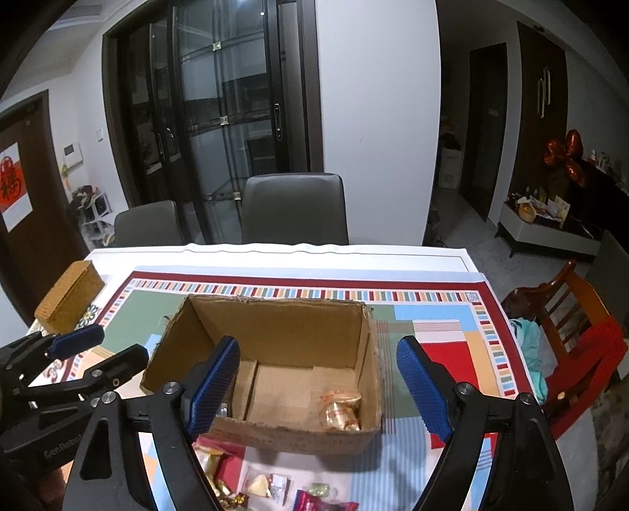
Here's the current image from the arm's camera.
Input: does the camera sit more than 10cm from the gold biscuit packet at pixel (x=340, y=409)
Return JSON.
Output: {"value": true}
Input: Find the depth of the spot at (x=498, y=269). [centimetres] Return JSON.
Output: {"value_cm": 159.6}
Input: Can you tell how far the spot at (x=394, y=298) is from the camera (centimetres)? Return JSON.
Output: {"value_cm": 46.6}
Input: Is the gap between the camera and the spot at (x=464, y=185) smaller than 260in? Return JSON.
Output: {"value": true}
